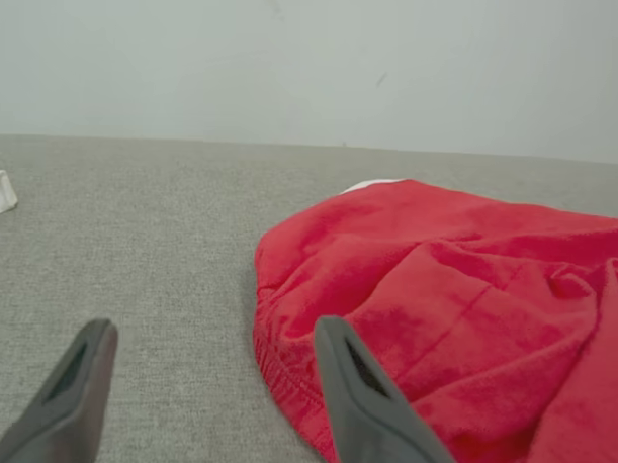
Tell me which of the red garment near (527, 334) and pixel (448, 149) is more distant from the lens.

pixel (448, 149)

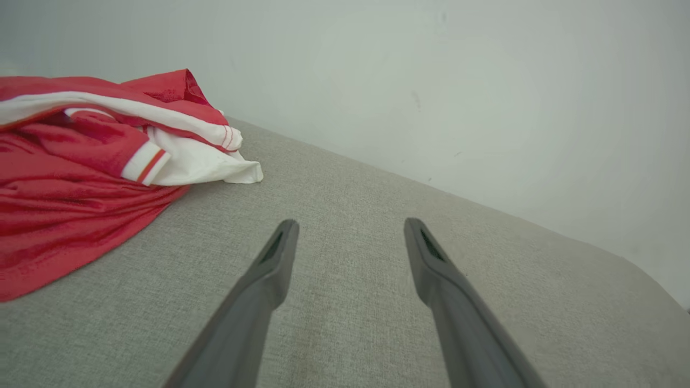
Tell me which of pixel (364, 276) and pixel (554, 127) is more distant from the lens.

pixel (554, 127)

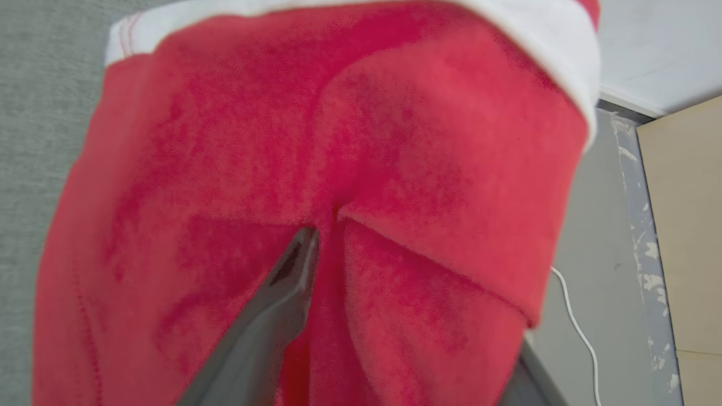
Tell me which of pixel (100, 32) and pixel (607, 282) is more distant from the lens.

pixel (607, 282)

